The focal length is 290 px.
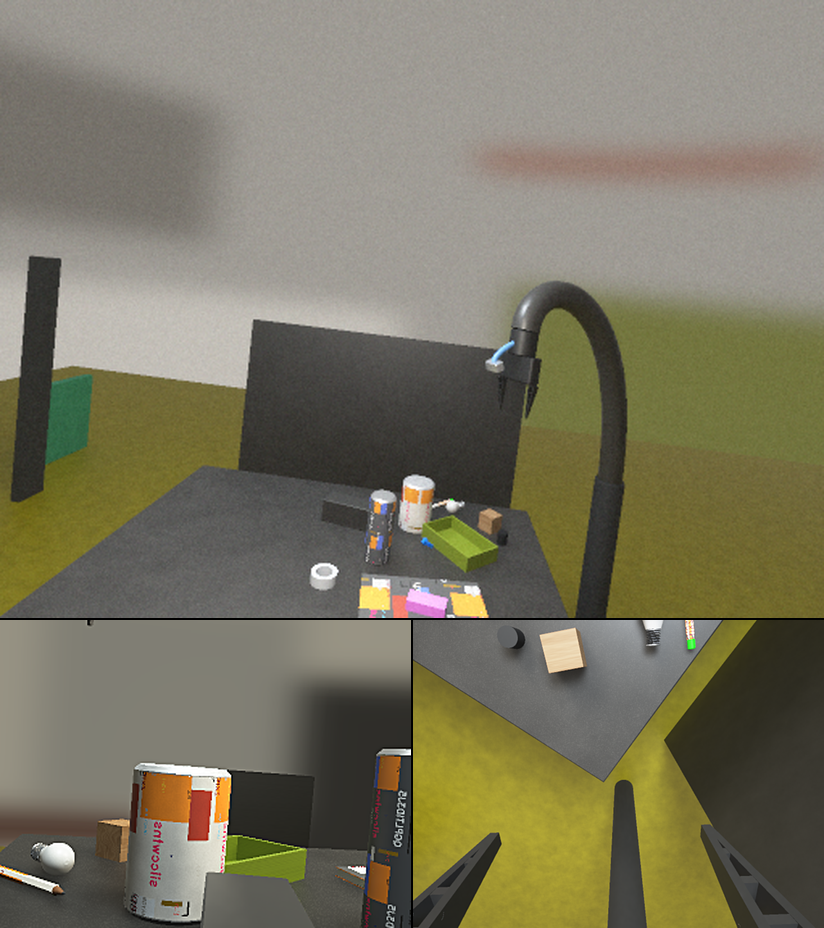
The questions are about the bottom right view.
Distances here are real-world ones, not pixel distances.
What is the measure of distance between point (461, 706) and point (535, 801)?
0.536m

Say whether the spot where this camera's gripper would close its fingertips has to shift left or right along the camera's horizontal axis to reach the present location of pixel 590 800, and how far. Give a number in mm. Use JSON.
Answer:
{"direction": "left", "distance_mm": 133}

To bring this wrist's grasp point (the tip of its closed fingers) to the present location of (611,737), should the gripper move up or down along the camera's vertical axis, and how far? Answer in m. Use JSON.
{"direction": "up", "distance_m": 0.074}

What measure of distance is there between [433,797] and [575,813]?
70.1 centimetres

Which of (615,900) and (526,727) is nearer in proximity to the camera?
(526,727)

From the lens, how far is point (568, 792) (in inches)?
55.58

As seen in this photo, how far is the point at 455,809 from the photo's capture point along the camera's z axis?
1.449 metres

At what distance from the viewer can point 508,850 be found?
5.030 feet

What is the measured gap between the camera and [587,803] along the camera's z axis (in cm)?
143.2

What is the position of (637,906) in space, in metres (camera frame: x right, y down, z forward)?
(0.044, 0.305, 0.669)

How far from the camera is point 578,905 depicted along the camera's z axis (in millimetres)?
1662

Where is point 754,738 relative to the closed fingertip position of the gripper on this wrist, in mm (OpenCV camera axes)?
(321, -107, 540)

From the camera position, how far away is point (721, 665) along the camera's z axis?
1.197 meters

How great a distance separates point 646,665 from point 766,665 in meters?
0.644

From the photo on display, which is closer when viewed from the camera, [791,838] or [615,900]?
[791,838]

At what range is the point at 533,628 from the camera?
0.337 meters

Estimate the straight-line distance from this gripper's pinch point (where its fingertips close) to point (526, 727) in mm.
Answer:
289

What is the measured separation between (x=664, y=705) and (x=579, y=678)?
955mm

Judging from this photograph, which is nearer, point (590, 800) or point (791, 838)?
point (791, 838)

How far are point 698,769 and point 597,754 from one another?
51.1 cm

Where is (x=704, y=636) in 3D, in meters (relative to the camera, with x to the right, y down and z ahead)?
(0.100, -0.160, 0.338)

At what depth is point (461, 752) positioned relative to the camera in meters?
1.343

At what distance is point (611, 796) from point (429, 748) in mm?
874

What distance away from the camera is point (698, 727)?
101.9cm

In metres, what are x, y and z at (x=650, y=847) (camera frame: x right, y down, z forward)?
(0.167, 0.386, 1.519)

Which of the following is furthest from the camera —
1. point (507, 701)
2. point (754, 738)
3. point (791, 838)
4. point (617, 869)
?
point (617, 869)

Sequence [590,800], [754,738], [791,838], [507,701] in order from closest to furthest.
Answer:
[507,701]
[791,838]
[754,738]
[590,800]
